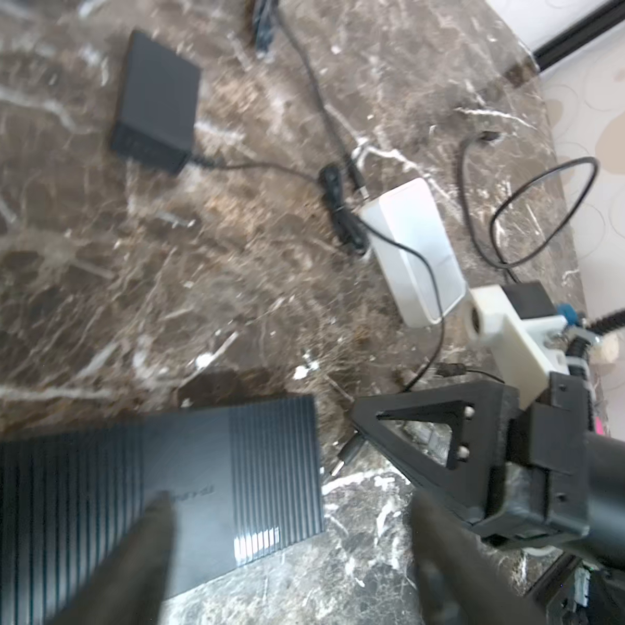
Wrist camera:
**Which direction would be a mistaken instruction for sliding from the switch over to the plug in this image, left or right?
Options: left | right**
left

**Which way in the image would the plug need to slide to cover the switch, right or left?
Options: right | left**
left

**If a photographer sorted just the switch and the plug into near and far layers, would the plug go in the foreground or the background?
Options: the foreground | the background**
the background

